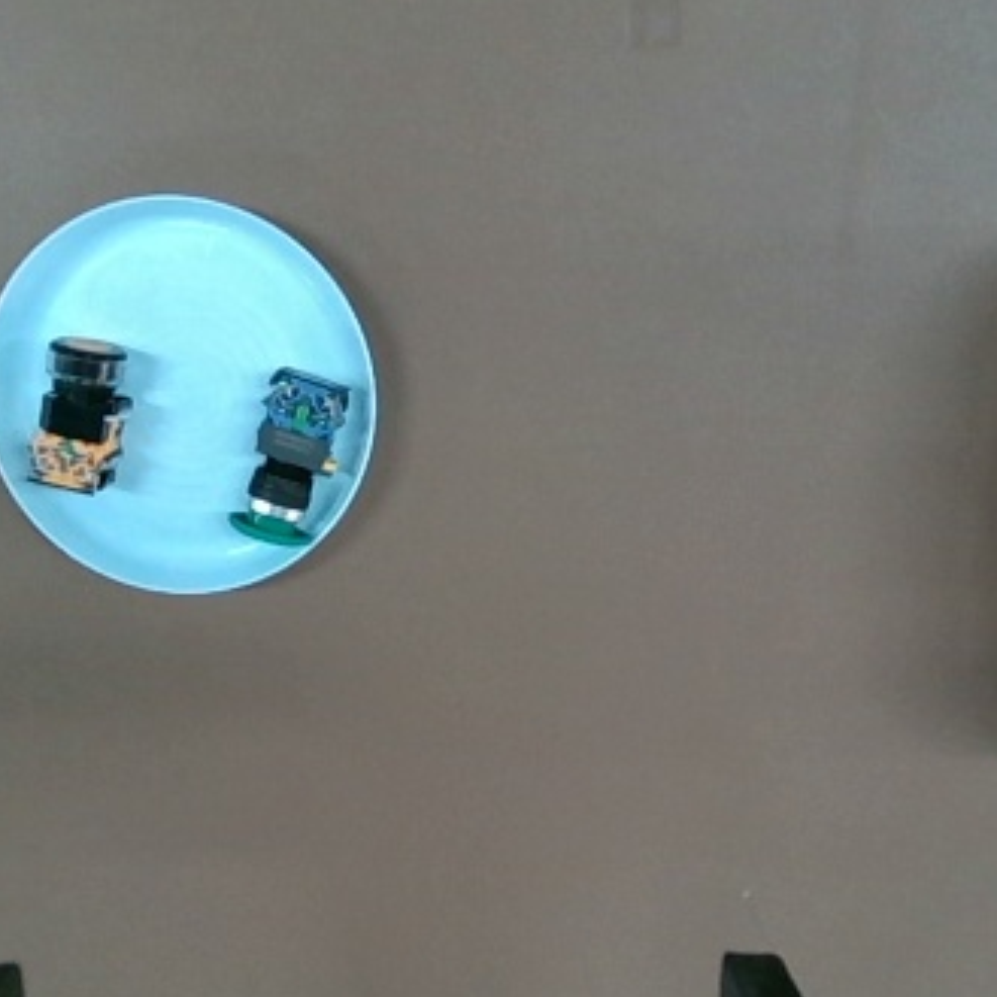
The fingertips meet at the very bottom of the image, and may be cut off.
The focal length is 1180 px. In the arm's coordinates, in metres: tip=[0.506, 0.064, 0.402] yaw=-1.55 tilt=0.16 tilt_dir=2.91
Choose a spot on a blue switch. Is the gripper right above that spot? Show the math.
Blue switch: pixel (292, 450)
Where the gripper would land: (467, 463)
Gap right in the image ~ -0.079 m
Gap up in the image ~ 0.013 m
Image right, in the arm's axes = (cos(yaw), sin(yaw)) = (cos(-1.55), sin(-1.55)) = (0.021, -1.000)
Image up, in the arm's axes = (-sin(yaw), cos(yaw)) = (1.000, 0.021)
Move = gap right * image right + gap up * image up = -0.079 * (0.021, -1.000) + 0.013 * (1.000, 0.021) = (0.011, 0.079) m
Goal = tip + move = (0.506, 0.064) + (0.011, 0.079) = (0.517, 0.143) m
Length of the move = sqrt(0.011**2 + 0.079**2) = 0.080 m
Lined up (within 0.02 m)? 0.080 >= 0.02, so no
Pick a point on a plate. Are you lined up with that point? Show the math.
Plate: pixel (183, 286)
Where the gripper would land: (467, 463)
Gap right in the image ~ -0.131 m
Gap up in the image ~ 0.086 m
Image right, in the arm's axes = (cos(yaw), sin(yaw)) = (cos(-1.55), sin(-1.55)) = (0.021, -1.000)
Image up, in the arm's axes = (-sin(yaw), cos(yaw)) = (1.000, 0.021)
Move = gap right * image right + gap up * image up = -0.131 * (0.021, -1.000) + 0.086 * (1.000, 0.021) = (0.083, 0.133) m
Goal = tip + move = (0.506, 0.064) + (0.083, 0.133) = (0.589, 0.197) m
Length of the move = sqrt(0.083**2 + 0.133**2) = 0.157 m
Lined up (within 0.02 m)? 0.157 >= 0.02, so no
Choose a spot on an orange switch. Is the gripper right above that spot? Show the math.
Orange switch: pixel (83, 413)
Where the gripper would land: (467, 463)
Gap right in the image ~ -0.174 m
Gap up in the image ~ 0.031 m
Image right, in the arm's axes = (cos(yaw), sin(yaw)) = (cos(-1.55), sin(-1.55)) = (0.021, -1.000)
Image up, in the arm's axes = (-sin(yaw), cos(yaw)) = (1.000, 0.021)
Move = gap right * image right + gap up * image up = -0.174 * (0.021, -1.000) + 0.031 * (1.000, 0.021) = (0.027, 0.175) m
Goal = tip + move = (0.506, 0.064) + (0.027, 0.175) = (0.533, 0.239) m
Length of the move = sqrt(0.027**2 + 0.175**2) = 0.177 m
Lined up (within 0.02 m)? 0.177 >= 0.02, so no
